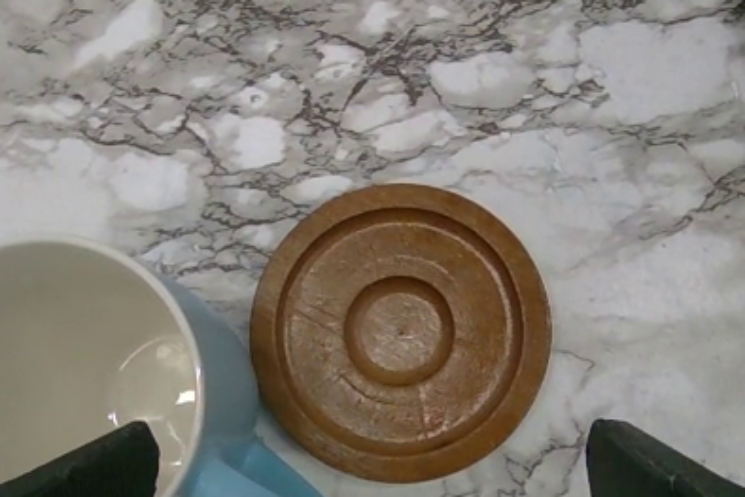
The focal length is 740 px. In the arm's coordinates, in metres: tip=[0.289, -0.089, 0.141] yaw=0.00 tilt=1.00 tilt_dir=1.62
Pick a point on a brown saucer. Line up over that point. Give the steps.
Brown saucer: at (403, 327)
Going straight down, the gripper lands at: (406, 439)
Gap right in the image ≈ -0.001 m
Gap up in the image ≈ 0.041 m
Image right, in the arm's axes = (cos(yaw), sin(yaw)) = (cos(0.00), sin(0.00)) = (1.000, 0.000)
Image up, in the arm's axes = (-sin(yaw), cos(yaw)) = (0.000, 1.000)
Move = gap right * image right + gap up * image up = -0.001 * (1.000, 0.000) + 0.041 * (0.000, 1.000) = (-0.001, 0.041) m
Target = tip + move = (0.289, -0.089) + (-0.001, 0.041) = (0.288, -0.048) m
Distance to move = sqrt((-0.001)^2 + 0.041^2) = 0.041 m
Lined up before the move (within 0.02 m)? 0.041 >= 0.02, so no
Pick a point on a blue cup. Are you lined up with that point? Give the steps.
Blue cup: at (42, 344)
Going straight down, the gripper lands at: (406, 439)
Gap right in the image ≈ -0.112 m
Gap up in the image ≈ 0.030 m
Image right, in the arm's axes = (cos(yaw), sin(yaw)) = (cos(0.00), sin(0.00)) = (1.000, 0.000)
Image up, in the arm's axes = (-sin(yaw), cos(yaw)) = (0.000, 1.000)
Move = gap right * image right + gap up * image up = -0.112 * (1.000, 0.000) + 0.030 * (0.000, 1.000) = (-0.112, 0.030) m
Target = tip + move = (0.289, -0.089) + (-0.112, 0.030) = (0.177, -0.059) m
Distance to move = sqrt((-0.112)^2 + 0.030^2) = 0.116 m
Lined up (within 0.02 m)? 0.116 >= 0.02, so no
